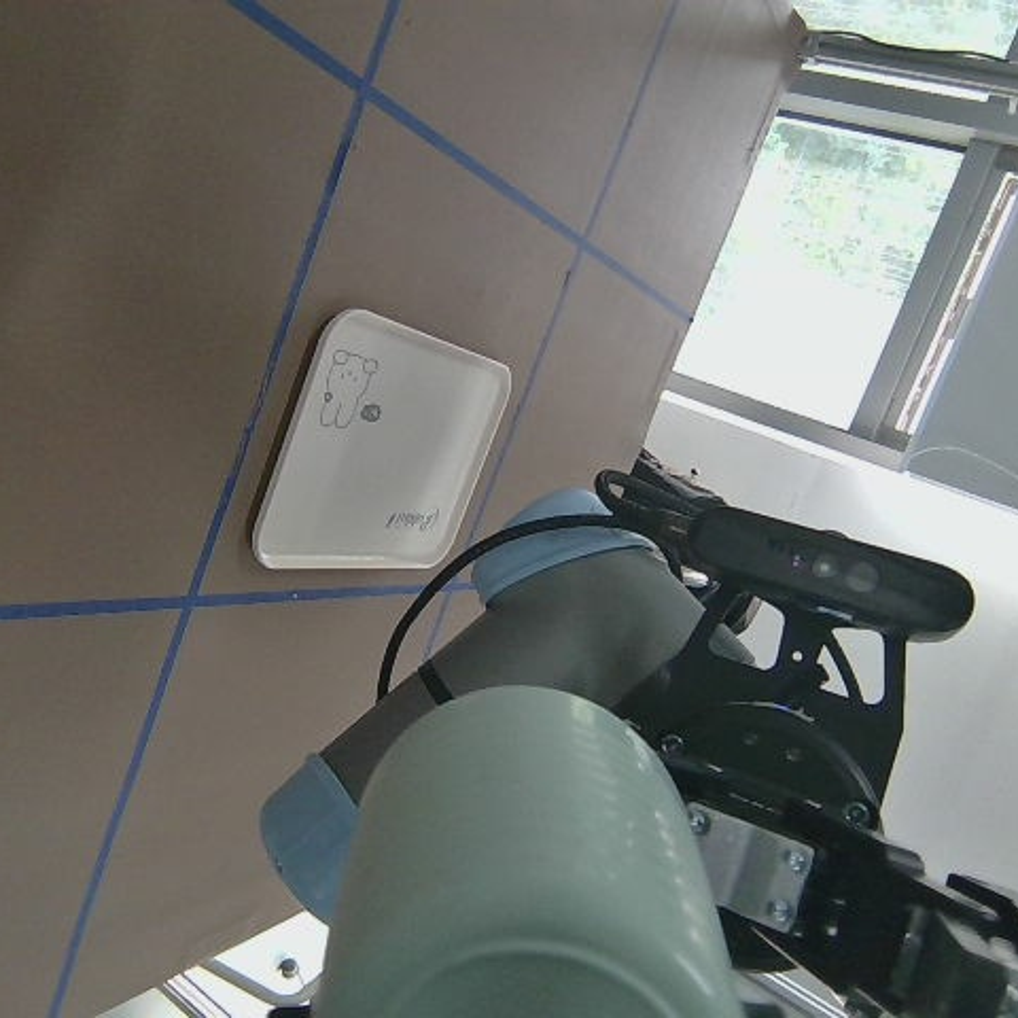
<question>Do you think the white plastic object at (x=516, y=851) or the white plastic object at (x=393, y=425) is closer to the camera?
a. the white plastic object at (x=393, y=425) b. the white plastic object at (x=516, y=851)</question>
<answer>b</answer>
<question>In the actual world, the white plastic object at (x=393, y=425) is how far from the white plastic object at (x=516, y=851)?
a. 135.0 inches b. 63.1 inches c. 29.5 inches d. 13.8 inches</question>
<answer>c</answer>
